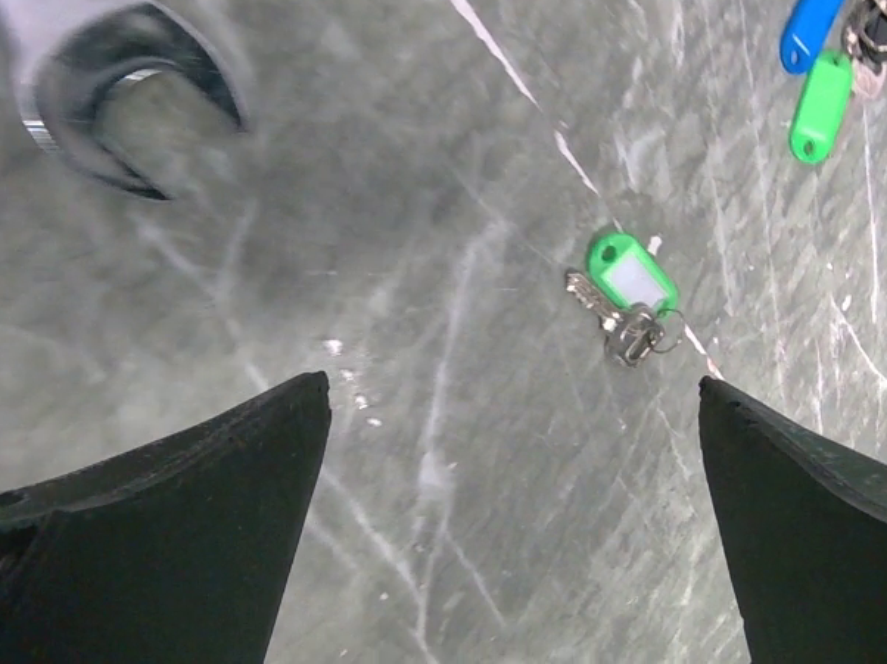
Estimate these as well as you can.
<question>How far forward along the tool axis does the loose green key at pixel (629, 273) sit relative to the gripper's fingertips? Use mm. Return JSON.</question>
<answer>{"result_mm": 84}</answer>
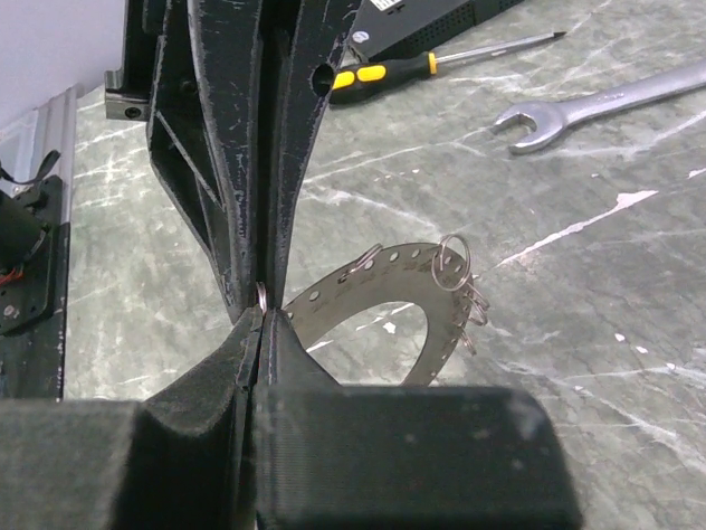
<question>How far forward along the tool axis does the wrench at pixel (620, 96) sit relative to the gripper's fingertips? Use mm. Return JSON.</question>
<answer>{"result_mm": 210}</answer>
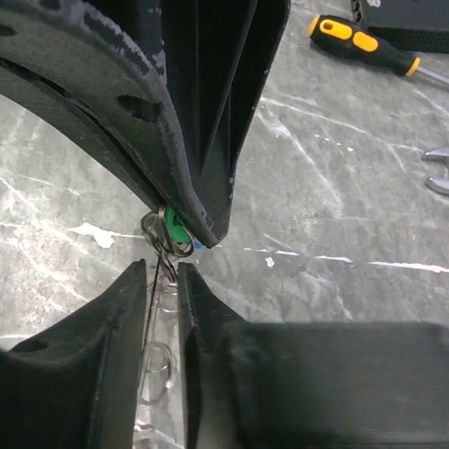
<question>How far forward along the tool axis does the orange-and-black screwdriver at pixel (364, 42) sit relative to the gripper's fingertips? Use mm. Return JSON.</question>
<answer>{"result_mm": 277}</answer>
